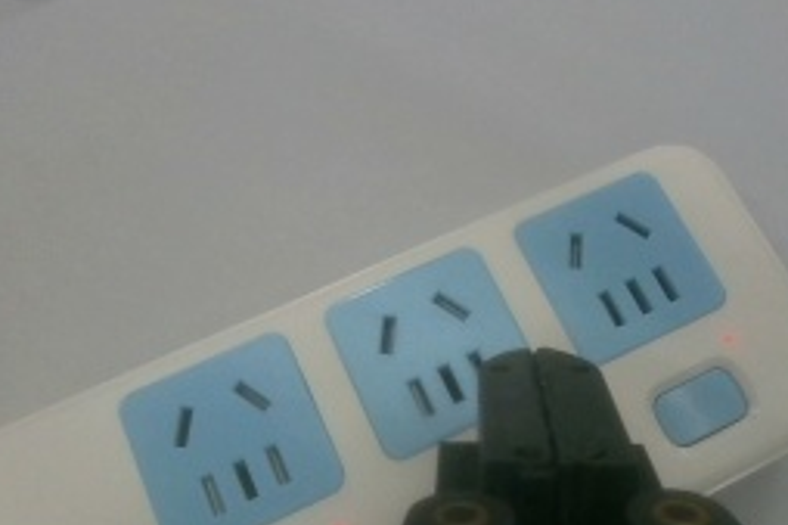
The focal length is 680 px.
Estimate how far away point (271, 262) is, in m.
0.169
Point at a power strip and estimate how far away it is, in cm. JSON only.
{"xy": [215, 479], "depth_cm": 12.4}
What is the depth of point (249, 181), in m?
0.175
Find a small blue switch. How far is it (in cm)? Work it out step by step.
Location: (699, 408)
Edges: (662, 426), (739, 387)
Size in pixels = √((739 - 662)² + (426 - 387)²) = 86 px
Actual size ≈ 1.8 cm
Depth = focal length · actual size / size in pixels = 680 · 1.8 / 86 = 14.2 cm
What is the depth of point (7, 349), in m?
0.160
